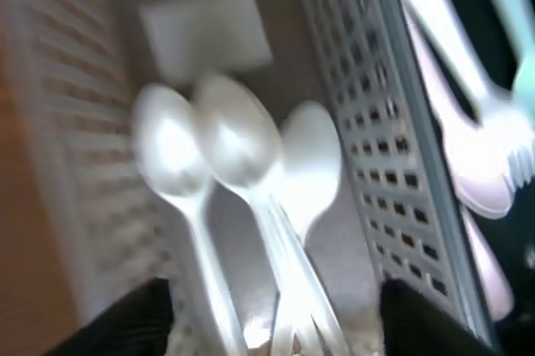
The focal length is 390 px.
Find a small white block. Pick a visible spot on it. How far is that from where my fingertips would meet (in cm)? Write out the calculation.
Where the fingertips would meet: pixel (267, 299), depth: about 9.5 cm
Small white block: pixel (203, 24), depth: about 21.1 cm
Forward = object depth - fingertip depth = 21.1 - 9.5 = 11.6 cm
Right of the fingertips: about -3.6 cm
Down from the fingertips: about -10.9 cm
Distance = sqrt(forward^2 + right^2 + down^2) = sqrt(11.6^2 + (-3.6)^2 + (-10.9)^2) = 16.3 cm
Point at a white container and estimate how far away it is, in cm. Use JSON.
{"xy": [364, 126], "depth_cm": 17.5}
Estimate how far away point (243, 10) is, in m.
0.212
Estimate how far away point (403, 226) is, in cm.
16.1
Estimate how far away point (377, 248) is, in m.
0.204
